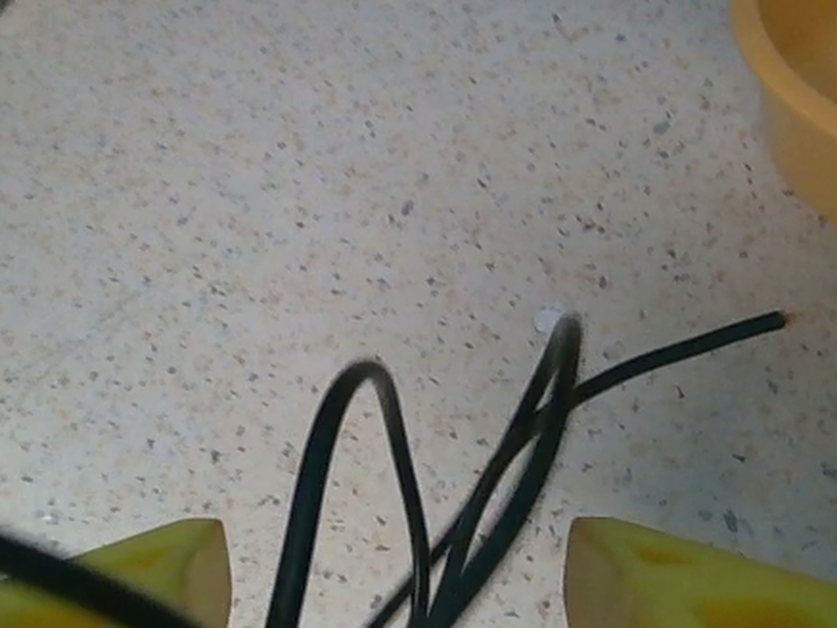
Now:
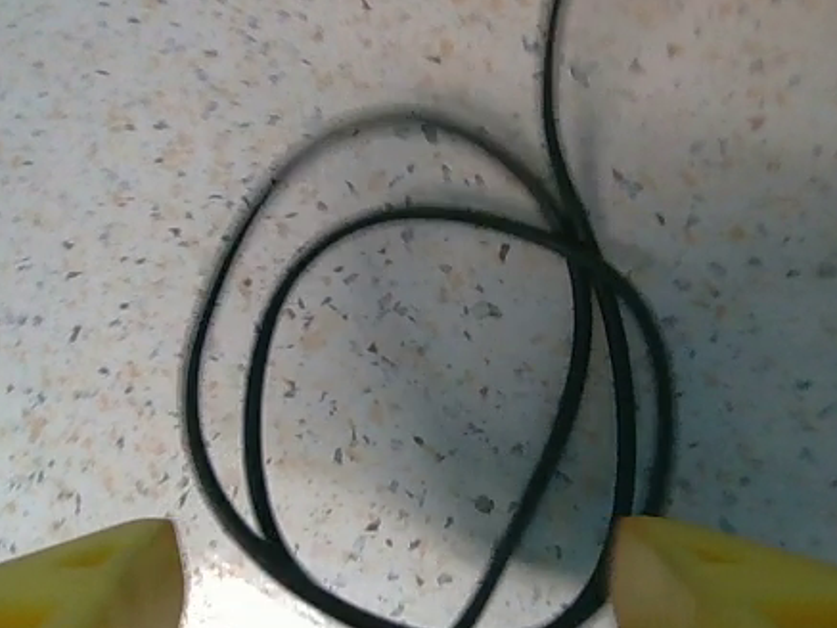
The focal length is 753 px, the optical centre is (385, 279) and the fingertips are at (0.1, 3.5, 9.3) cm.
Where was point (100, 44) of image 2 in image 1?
[434, 356]
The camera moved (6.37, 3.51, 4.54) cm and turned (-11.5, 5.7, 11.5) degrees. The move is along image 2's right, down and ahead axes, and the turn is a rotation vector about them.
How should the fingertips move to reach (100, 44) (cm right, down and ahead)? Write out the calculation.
In image 1: (434, 356)
Lens distortion: small
With the camera's turn undone = (434, 356) rotated by (11.5, -5.7, -11.5) degrees = (358, 201)
Parallax in x = 358 − 100 = 258 px
Pixels from centre = 358 − 385 = -27 px
Depth = (focal length × move right − pixels from centre × move ahead) ÷ parallax = (753 × 6.37 − (-27) × 4.54) ÷ 258 = (4796.61 − (-122.58)) ÷ 258 = 4919.19 ÷ 258 = 19.1 cm
Right of the camera = (x − centre x) × depth ÷ focal length = (100 − 385) × 19.1 ÷ 753 = -7.2 cm
Down from the camera = (y − centre y) × depth ÷ focal length = (44 − 279) × 19.1 ÷ 753 = -6.0 cm
From the fingertips = (right, down, depth) − fingertips = (-7.2, -6.0, 19.1) − (0.1, 3.5, 9.3) = (-7.3, -9.5, 9.8) cm
Between the fingers? no
